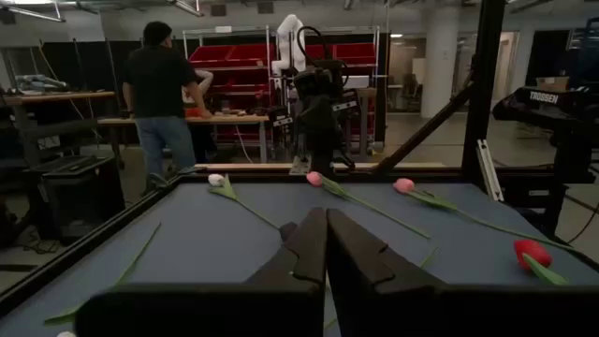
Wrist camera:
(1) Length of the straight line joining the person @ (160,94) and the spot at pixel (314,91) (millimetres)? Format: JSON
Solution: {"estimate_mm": 2202}
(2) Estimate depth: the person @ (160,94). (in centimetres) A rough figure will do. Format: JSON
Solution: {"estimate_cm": 242}
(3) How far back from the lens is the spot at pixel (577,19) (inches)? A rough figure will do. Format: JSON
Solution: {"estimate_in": 184}
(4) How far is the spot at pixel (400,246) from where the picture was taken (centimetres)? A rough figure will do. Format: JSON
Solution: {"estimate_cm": 46}
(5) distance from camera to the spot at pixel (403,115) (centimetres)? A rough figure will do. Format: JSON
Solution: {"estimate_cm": 555}
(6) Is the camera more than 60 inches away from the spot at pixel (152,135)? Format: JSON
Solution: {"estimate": true}
